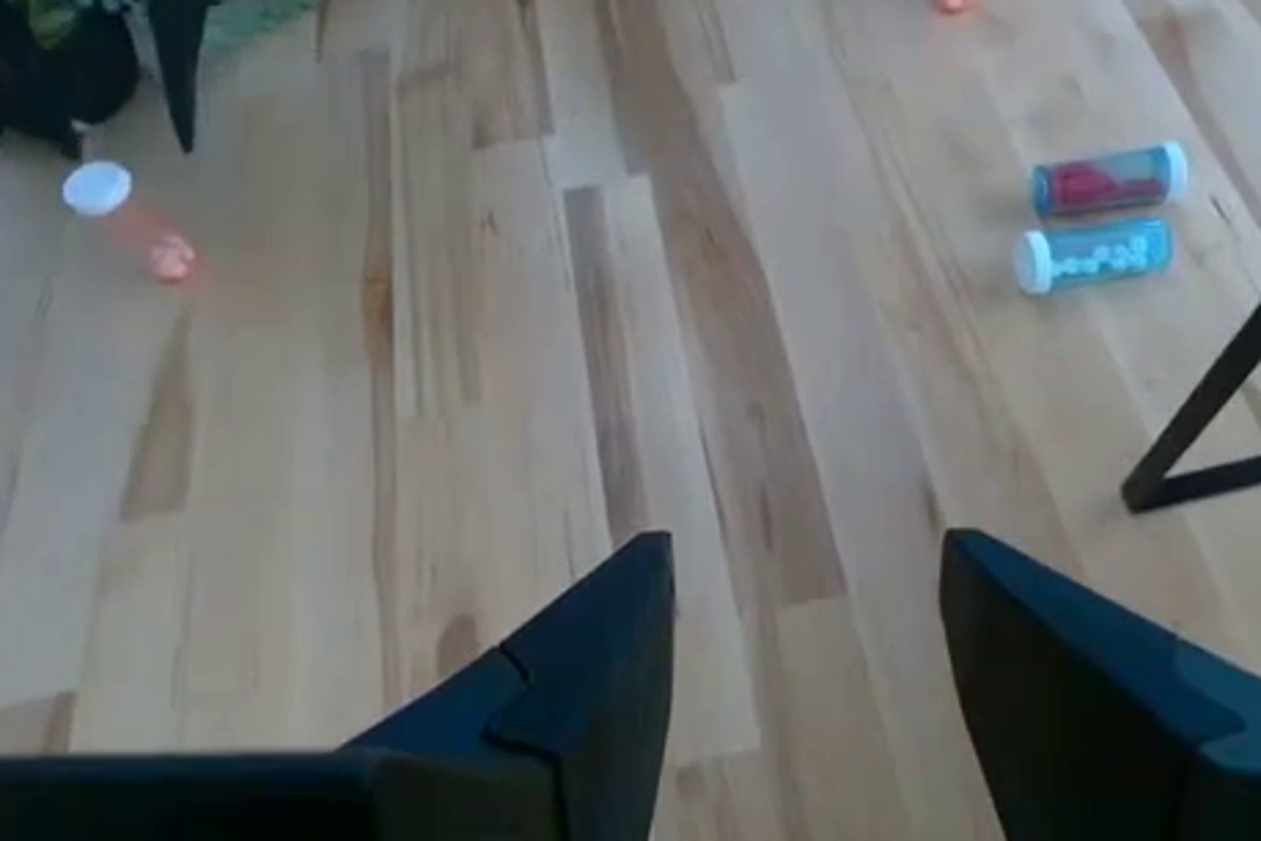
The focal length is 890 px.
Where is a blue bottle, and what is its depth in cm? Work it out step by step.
Location: (1064, 259)
Edges: (1014, 265), (1172, 246)
Size in the image = √((1172 − 1014)² + (265 − 246)²) = 159 px
Real size ≈ 7.0 cm
Depth = focal length × real size / size in the image = 890 × 7.0 / 159 = 39.2 cm
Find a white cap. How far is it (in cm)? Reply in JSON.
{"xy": [100, 182], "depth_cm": 39.3}
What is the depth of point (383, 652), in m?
0.348
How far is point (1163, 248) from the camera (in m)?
0.391
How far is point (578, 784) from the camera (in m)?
0.064
